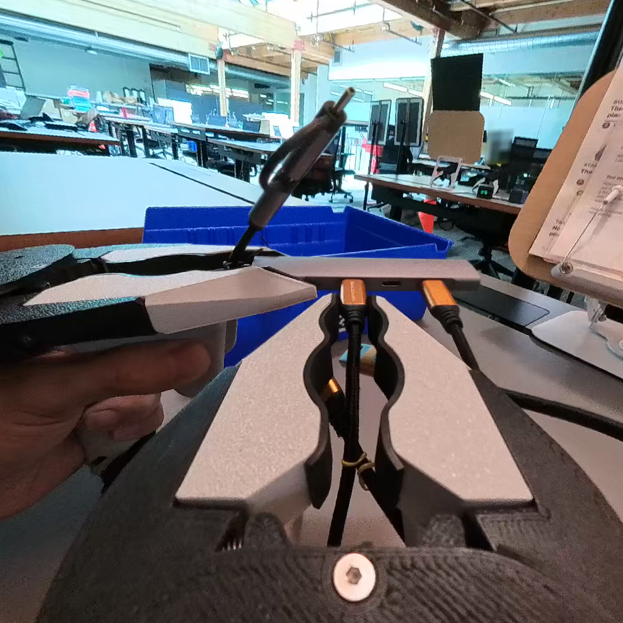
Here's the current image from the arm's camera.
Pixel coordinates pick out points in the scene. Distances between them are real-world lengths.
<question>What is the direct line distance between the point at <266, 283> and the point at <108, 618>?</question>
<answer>11 centimetres or so.</answer>
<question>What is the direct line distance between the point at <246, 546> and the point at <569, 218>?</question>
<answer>41 centimetres or so.</answer>
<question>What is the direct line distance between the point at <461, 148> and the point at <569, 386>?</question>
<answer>182 centimetres or so.</answer>
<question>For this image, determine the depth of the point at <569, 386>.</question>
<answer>Maybe 32 centimetres.</answer>
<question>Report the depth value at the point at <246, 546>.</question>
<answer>It's 6 centimetres away.</answer>
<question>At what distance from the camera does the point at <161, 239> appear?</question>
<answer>44 centimetres or so.</answer>
